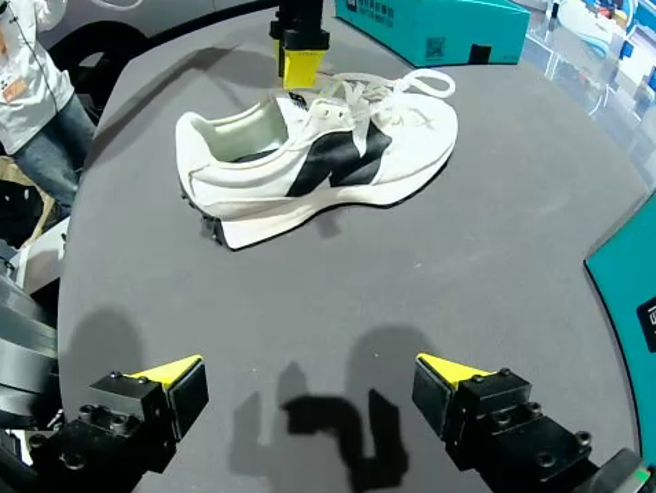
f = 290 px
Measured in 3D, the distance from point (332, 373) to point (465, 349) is 11.2 cm.
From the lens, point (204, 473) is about 17.0 cm away.
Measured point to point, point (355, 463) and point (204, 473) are 12.5 cm apart.
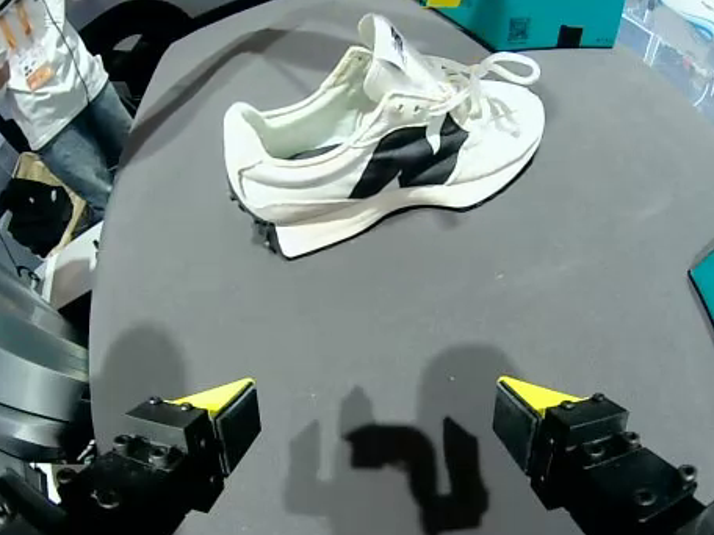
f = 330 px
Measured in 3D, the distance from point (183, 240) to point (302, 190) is 17.1 cm.
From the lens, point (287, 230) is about 26.4 cm away.
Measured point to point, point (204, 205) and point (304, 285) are 16.2 cm apart.
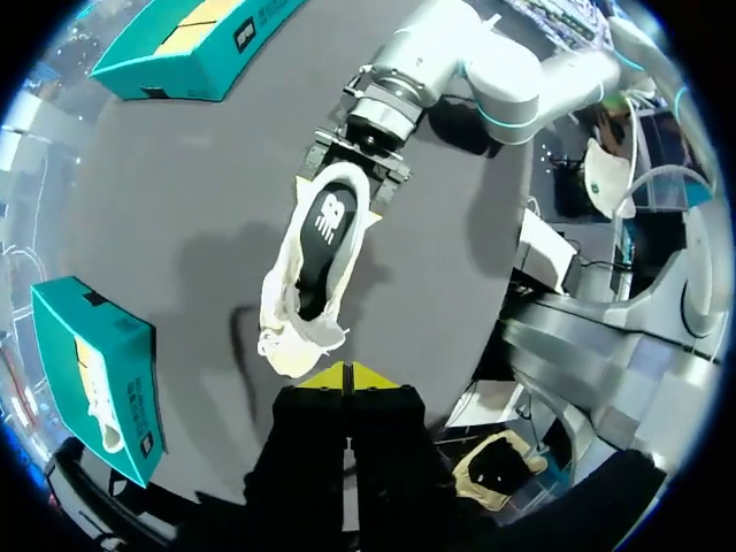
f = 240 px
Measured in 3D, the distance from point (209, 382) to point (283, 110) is 46.9 cm.
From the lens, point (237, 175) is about 30.8 cm away.
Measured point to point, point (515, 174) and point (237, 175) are 51.4 cm apart.
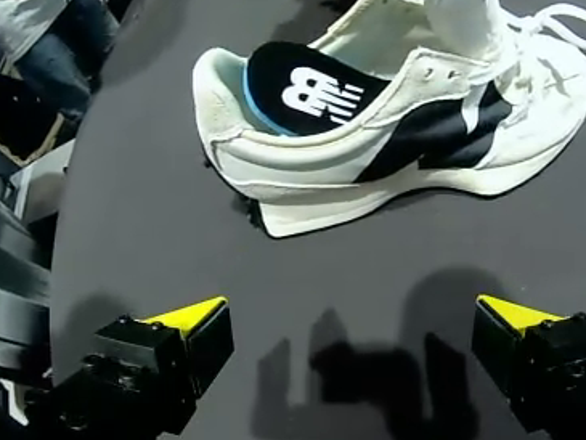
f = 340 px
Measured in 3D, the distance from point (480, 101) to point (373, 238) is 11.1 cm.
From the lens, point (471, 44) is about 12.8 cm away.
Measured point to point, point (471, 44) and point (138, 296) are 28.8 cm apart.
